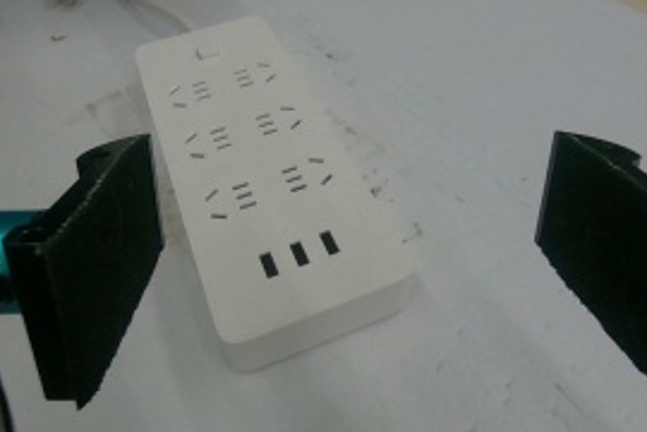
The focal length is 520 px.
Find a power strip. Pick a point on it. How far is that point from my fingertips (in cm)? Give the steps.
Where the fingertips would meet: pixel (349, 224), depth ~ 11.2 cm
Power strip: pixel (303, 262), depth ~ 22.1 cm
Forward = object depth - fingertip depth = 22.1 - 11.2 = 10.9 cm
Right of the fingertips ~ -1.1 cm
Down from the fingertips ~ 2.3 cm
Distance = sqrt(forward**2 + right**2 + down**2) = sqrt(10.9**2 + (-1.1)**2 + 2.3**2) = 11.2 cm
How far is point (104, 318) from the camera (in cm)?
8.6
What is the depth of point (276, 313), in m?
0.207
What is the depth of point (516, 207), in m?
0.270
